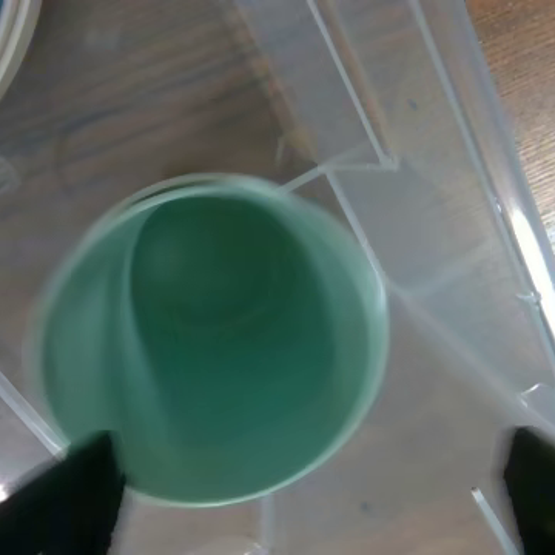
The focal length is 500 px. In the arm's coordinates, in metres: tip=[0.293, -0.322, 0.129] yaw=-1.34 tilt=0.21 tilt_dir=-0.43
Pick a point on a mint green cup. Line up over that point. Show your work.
Mint green cup: at (247, 307)
Spot straight below the gripper: (278, 275)
Gap right in the image ≈ -0.013 m
Gap up in the image ≈ -0.014 m
Image right, in the arm's axes = (cos(yaw), sin(yaw)) = (cos(-1.34), sin(-1.34)) = (0.229, -0.973)
Image up, in the arm's axes = (-sin(yaw), cos(yaw)) = (0.973, 0.229)
Move = gap right * image right + gap up * image up = -0.013 * (0.229, -0.973) + (-0.014) * (0.973, 0.229) = (-0.017, 0.009) m
New position = tip + move = (0.293, -0.322) + (-0.017, 0.009) = (0.276, -0.313) m
Distance to move = sqrt((-0.017)^2 + 0.009^2) = 0.019 m
Lined up before moving (within 0.02 m)? 0.019 < 0.02, so yes
